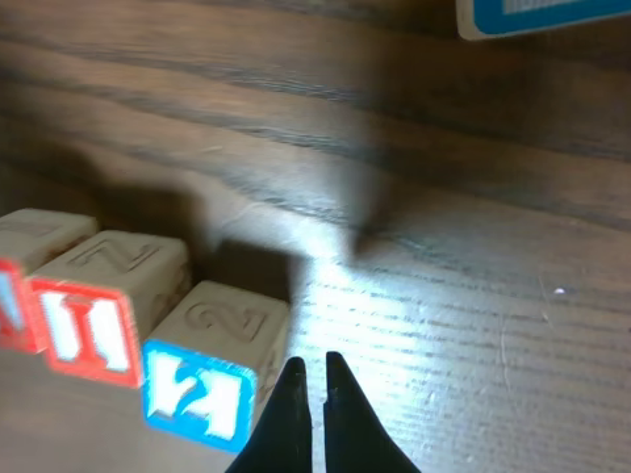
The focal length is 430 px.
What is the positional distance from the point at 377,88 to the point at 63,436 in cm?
19.1

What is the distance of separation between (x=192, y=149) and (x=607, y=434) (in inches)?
5.41

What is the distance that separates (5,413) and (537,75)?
9.24 inches

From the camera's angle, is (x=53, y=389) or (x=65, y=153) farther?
(x=53, y=389)

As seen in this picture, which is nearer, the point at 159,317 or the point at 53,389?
the point at 159,317

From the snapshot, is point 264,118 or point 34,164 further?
point 34,164

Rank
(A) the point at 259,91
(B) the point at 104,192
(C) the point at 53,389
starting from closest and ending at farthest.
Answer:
(A) the point at 259,91, (B) the point at 104,192, (C) the point at 53,389

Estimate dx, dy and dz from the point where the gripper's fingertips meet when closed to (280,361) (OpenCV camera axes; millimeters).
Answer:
(-7, 2, 30)

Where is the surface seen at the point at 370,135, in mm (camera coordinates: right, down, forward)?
(13, -24, 101)

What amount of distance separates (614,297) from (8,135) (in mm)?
171

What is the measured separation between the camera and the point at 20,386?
0.173m

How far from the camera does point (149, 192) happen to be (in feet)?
0.396

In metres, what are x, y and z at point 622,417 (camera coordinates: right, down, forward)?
(0.082, 0.048, 0.116)

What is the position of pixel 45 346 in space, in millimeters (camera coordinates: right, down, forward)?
(-73, 29, 112)

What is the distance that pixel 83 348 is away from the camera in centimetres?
10.8

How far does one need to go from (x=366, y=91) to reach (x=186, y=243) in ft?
0.219

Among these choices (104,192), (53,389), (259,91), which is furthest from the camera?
(53,389)

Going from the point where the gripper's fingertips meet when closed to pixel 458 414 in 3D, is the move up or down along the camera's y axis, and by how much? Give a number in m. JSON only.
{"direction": "down", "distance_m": 0.019}

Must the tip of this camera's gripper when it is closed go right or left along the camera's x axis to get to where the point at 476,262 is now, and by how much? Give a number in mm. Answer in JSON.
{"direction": "right", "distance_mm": 43}

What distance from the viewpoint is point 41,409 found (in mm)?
176

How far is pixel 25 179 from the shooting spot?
0.422 feet

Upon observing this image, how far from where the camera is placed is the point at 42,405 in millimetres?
174

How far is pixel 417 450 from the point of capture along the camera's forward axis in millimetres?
137

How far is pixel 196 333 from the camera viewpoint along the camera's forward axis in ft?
0.350

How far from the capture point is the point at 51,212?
128 mm

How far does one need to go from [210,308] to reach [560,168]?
9.2 cm

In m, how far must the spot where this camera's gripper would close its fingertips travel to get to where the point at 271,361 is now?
0.018
